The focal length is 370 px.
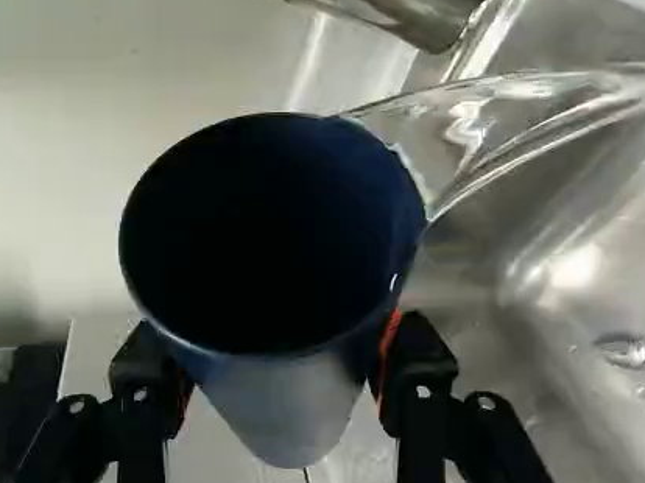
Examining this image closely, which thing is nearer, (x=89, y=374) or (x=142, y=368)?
(x=142, y=368)

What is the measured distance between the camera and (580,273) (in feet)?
1.430

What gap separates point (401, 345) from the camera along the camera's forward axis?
13.8 centimetres

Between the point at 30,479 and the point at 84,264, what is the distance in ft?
1.686

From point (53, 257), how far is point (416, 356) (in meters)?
0.558

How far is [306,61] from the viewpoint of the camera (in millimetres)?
404

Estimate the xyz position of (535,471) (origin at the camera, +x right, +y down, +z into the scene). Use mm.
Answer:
(56, 61, 107)

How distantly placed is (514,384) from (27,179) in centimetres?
59.4

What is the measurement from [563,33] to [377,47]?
0.549ft

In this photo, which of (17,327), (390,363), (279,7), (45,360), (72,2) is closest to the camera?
(390,363)

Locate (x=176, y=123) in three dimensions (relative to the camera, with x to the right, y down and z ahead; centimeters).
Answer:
(-17.3, -13.9, 42.2)

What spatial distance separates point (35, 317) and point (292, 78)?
0.554 m

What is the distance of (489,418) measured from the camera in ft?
0.399

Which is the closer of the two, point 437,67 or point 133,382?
point 133,382

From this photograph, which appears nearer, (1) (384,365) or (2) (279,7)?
(1) (384,365)

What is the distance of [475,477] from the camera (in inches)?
4.72

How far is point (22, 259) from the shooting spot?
48.2 cm

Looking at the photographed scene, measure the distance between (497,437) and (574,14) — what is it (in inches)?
12.78

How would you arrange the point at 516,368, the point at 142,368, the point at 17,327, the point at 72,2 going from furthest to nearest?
the point at 17,327 > the point at 516,368 > the point at 72,2 > the point at 142,368

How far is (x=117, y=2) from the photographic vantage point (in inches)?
12.71

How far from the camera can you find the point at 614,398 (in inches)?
15.77

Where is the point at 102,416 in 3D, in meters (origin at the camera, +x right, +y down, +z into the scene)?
(-0.072, 0.057, 0.115)

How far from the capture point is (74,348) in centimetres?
46.1
